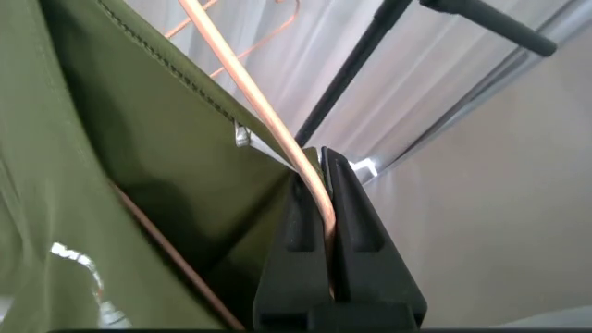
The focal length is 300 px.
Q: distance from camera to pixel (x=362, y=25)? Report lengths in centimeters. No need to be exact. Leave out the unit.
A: 100
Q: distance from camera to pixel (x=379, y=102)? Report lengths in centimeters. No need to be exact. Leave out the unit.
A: 132
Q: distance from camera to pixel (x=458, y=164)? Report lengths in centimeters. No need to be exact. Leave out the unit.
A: 129
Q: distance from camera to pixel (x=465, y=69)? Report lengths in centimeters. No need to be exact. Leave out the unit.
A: 124
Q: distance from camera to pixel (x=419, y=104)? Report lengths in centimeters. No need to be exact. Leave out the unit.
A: 140
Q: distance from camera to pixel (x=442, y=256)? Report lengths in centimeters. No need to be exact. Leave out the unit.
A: 130
